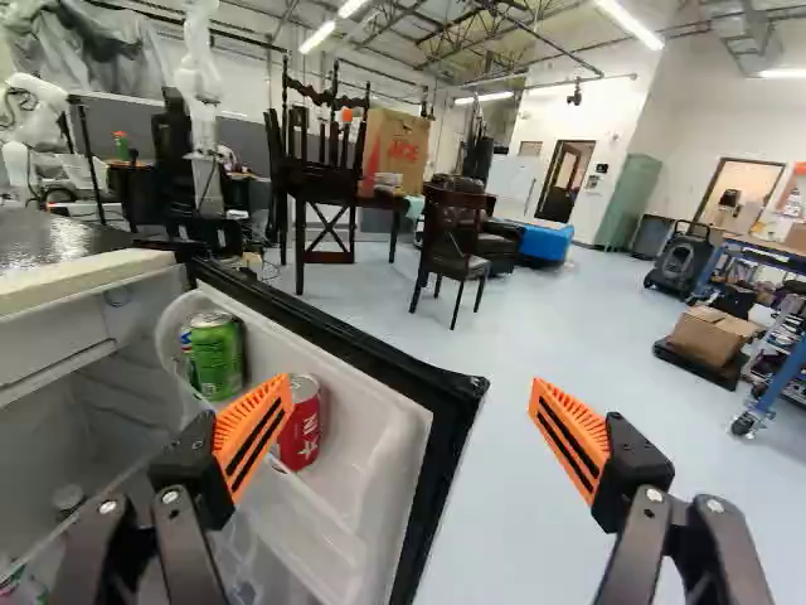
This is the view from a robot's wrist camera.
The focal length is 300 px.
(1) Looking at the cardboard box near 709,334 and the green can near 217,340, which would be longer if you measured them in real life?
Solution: The cardboard box.
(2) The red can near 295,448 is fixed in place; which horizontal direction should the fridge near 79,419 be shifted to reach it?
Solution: Right.
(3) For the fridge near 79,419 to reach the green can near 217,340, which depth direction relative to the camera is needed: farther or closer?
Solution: Closer.
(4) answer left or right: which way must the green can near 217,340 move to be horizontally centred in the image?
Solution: Right.
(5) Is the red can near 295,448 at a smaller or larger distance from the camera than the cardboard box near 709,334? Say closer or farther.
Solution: Closer.
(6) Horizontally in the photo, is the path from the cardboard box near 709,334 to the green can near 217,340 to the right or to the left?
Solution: Left.
